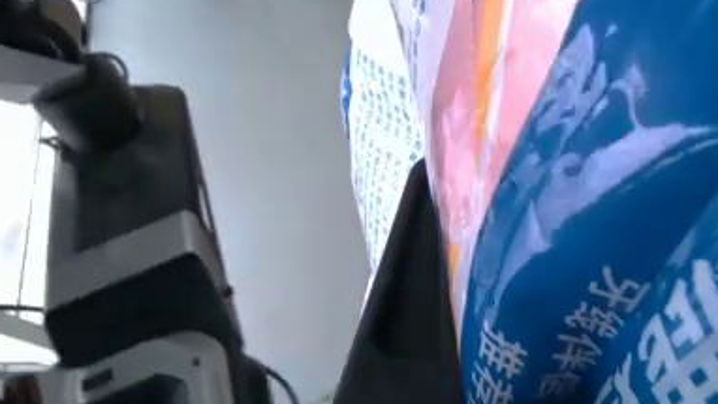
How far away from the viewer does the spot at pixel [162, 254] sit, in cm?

approx. 54.9 cm

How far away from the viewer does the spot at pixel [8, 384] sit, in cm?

approx. 47.9 cm

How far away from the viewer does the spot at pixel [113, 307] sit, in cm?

approx. 55.3 cm

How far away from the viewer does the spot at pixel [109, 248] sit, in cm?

approx. 57.4 cm

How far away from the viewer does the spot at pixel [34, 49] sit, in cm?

approx. 59.7 cm

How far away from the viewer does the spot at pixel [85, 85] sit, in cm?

approx. 62.6 cm

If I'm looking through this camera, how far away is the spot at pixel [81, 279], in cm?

approx. 56.5 cm

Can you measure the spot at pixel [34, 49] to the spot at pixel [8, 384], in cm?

approx. 29.8 cm

